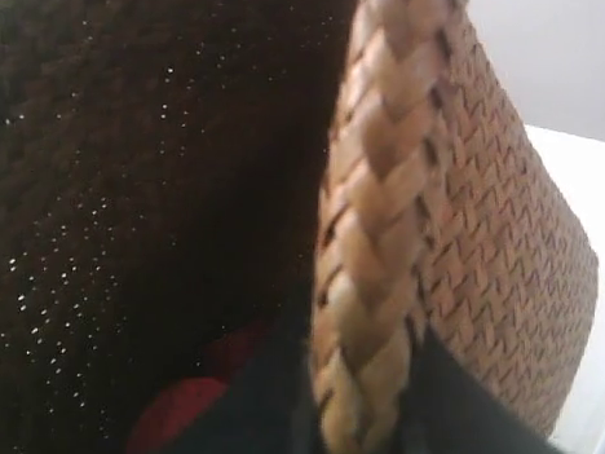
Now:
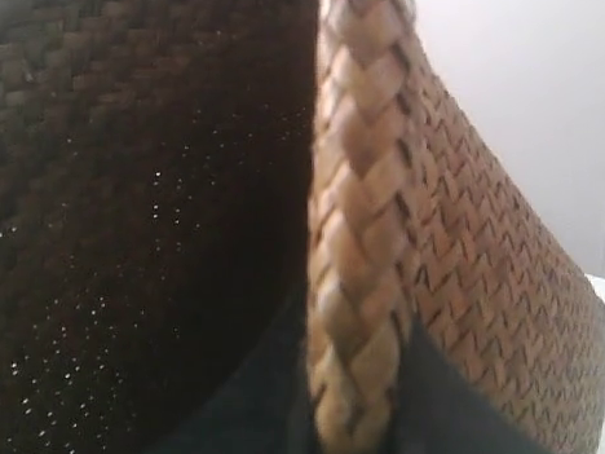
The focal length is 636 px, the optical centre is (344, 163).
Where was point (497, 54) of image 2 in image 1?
out of view
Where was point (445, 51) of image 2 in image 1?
out of view
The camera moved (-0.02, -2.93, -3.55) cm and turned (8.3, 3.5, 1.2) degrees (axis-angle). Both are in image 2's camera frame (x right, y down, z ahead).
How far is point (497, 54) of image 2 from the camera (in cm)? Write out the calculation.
In image 1: out of view, so can't triangulate
Depth by eye ≈ 85.3 cm
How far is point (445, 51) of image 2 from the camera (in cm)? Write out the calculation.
In image 1: out of view, so can't triangulate
Depth by eye ≈ 90.2 cm
